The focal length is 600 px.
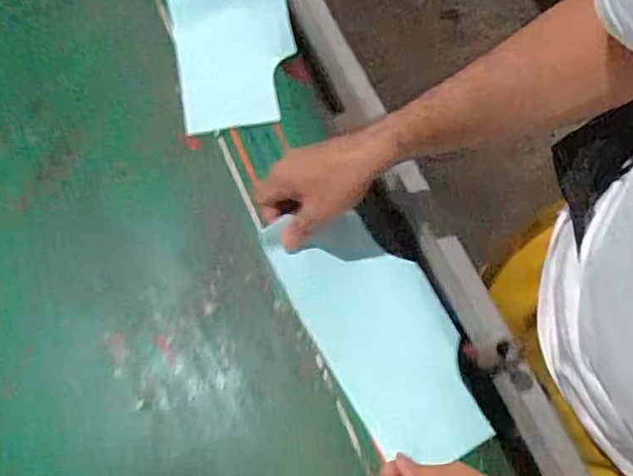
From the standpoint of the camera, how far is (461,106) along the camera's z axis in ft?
1.589

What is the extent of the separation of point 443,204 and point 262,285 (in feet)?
0.708

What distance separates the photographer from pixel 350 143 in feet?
1.721

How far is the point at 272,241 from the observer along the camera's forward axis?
58.7 cm

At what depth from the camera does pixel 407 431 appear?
0.553 metres

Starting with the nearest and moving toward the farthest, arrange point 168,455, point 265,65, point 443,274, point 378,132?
point 378,132 → point 168,455 → point 443,274 → point 265,65

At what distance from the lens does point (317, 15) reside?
2.597ft

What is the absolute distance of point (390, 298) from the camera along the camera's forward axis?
1.969 ft

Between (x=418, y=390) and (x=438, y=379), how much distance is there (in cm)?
2.3

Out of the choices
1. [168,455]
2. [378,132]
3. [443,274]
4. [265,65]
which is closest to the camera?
[378,132]

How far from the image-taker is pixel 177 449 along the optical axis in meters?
0.568

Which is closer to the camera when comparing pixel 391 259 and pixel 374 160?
pixel 374 160

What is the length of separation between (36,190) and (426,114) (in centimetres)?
42.2

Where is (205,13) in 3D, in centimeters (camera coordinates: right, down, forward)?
(-13.1, -26.9, 75.4)

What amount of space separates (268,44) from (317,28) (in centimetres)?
7.0

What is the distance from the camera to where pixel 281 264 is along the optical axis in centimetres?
58.9

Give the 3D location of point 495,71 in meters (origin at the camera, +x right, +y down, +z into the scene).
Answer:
(0.143, -0.132, 0.470)

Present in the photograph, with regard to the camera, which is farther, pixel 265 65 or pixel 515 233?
pixel 265 65

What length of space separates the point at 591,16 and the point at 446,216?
0.270m

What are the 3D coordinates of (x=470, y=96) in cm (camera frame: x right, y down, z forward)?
(12.5, -11.5, 48.1)

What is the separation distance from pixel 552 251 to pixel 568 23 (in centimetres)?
23.8

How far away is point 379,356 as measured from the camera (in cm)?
58.5

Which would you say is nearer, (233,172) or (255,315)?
(255,315)
